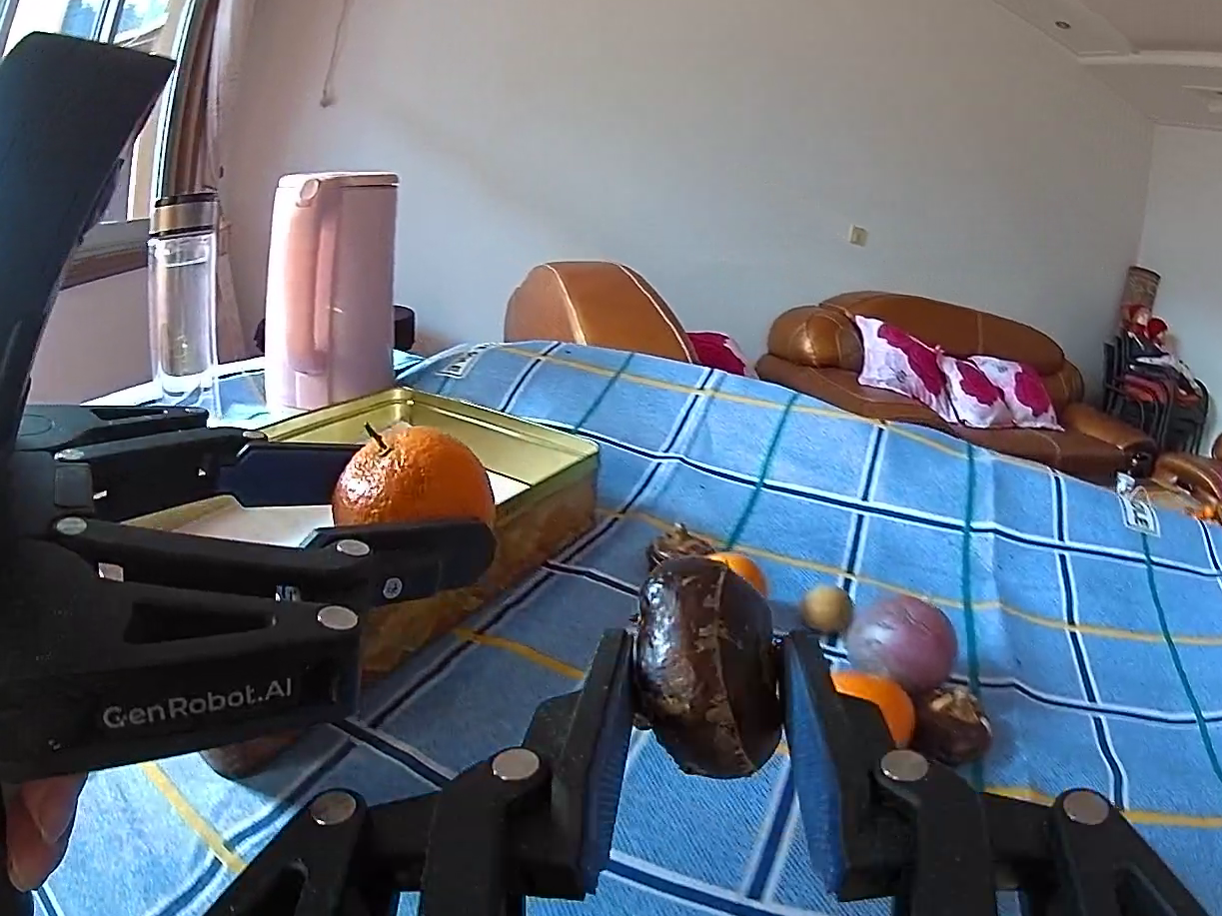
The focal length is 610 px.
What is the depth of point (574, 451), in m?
0.390
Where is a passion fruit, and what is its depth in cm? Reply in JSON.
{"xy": [899, 639], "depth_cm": 25.3}
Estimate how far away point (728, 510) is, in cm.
42.4
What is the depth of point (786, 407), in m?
0.494
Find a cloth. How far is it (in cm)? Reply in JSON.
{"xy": [1046, 560], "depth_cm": 38.7}
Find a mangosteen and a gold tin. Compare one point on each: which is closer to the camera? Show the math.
Mangosteen: pixel (707, 679), depth ≈ 10.3 cm
Gold tin: pixel (536, 451), depth ≈ 40.5 cm
Depths: 10.3 < 40.5
Answer: mangosteen
